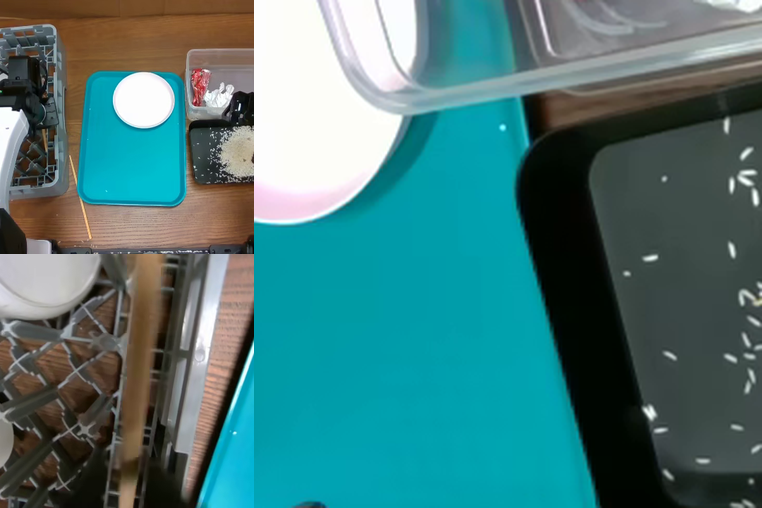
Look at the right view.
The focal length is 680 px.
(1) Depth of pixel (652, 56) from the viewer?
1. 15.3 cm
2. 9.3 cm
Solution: 1
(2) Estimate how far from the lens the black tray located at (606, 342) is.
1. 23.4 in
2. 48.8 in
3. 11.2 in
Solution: 3
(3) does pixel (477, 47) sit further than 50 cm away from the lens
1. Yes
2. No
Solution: 2
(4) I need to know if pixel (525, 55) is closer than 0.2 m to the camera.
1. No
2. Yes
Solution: 1
